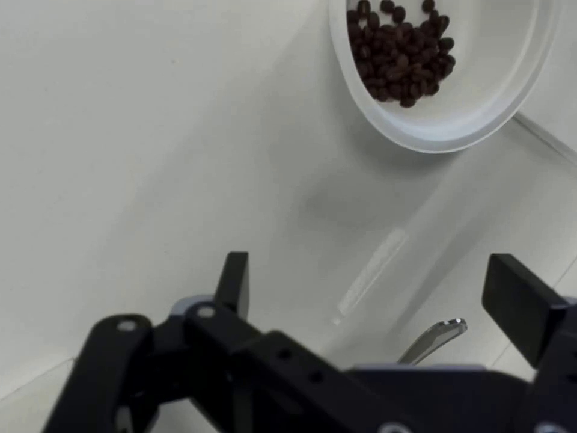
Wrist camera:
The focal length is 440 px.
**Question:** need distance the spot at pixel [394, 204] to the wider white dish @ [430, 143]
Report lengths in cm.
**Answer:** About 7.8 cm.

**Question:** From the camera, how far is the spot at pixel [148, 275]? Report lengths in cm.
**Answer:** About 25.5 cm.

**Question:** Check if the wider white dish @ [430, 143] is closer to camera than the spot at pixel [380, 213]. Return a boolean.
**Answer:** True

**Question:** At what distance from the camera does the spot at pixel [51, 270] appear? Report lengths in cm.
**Answer:** About 23.0 cm.

**Question:** closest to cam between the spot at pixel [280, 375] and the spot at pixel [504, 309]?
**Answer:** The spot at pixel [280, 375].

**Question:** Is the spot at pixel [502, 122] further away from the camera than the spot at pixel [394, 204]? Return a boolean.
**Answer:** False

**Question:** What is the Euclidean distance between the spot at pixel [380, 213] and the spot at pixel [280, 375]? Report lengths in cm.
**Answer:** About 24.3 cm.

